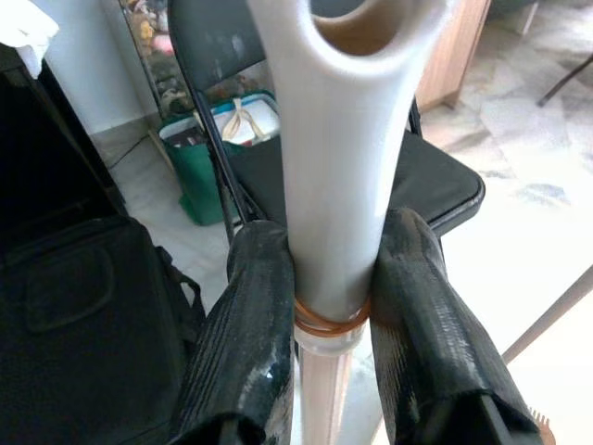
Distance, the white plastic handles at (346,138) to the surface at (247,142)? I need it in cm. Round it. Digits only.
101

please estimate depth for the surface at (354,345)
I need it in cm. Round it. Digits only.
11

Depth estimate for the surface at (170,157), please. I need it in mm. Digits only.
1018

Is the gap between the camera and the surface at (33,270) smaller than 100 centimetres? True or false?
True

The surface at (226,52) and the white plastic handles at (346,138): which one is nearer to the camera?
white plastic handles at (346,138)

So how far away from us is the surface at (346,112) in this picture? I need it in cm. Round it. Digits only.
6

